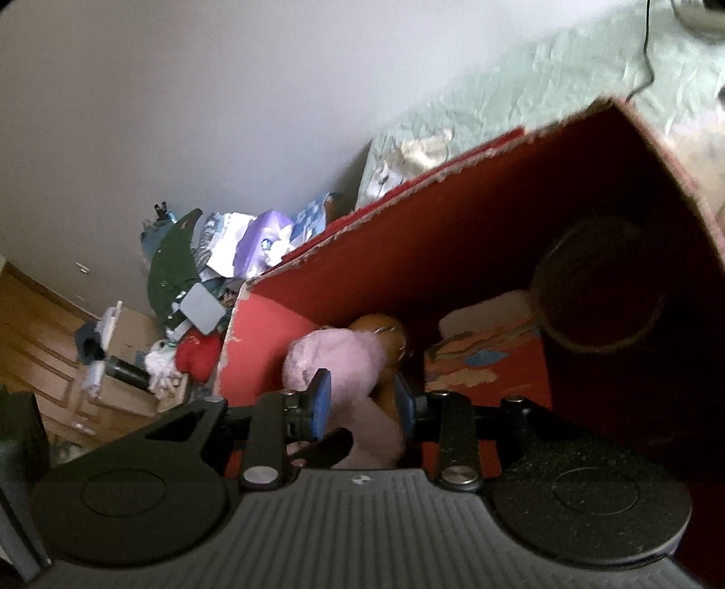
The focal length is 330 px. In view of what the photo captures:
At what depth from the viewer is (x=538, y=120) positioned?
0.30 metres

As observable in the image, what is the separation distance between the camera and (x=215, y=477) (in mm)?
52

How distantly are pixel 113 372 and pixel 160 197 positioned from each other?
1.607 ft

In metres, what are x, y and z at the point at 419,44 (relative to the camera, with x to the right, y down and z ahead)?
(0.083, -0.379, 0.407)

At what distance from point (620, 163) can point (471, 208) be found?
0.09m

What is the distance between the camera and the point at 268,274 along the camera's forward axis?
0.820 feet

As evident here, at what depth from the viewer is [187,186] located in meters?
0.73

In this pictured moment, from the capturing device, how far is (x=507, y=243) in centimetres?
18.5

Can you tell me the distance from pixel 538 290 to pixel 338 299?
15.4 centimetres

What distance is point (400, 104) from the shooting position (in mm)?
508

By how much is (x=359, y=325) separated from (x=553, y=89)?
1.177 feet

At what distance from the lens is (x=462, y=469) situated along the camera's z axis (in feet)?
0.19

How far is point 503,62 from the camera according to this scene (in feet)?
1.30

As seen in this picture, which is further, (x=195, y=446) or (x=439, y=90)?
(x=439, y=90)

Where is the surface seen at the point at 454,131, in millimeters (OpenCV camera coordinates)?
(118, -216, 403)

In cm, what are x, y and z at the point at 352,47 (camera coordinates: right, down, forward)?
(-2.1, -38.4, 42.5)

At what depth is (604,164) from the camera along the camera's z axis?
4.89 inches

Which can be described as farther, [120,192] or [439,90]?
[120,192]

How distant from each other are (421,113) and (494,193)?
40.9 cm

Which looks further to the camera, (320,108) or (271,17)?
(320,108)

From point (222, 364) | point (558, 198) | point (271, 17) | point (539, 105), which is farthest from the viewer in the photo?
point (271, 17)

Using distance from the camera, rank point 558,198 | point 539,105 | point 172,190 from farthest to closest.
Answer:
1. point 172,190
2. point 539,105
3. point 558,198

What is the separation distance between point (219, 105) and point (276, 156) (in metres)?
0.16
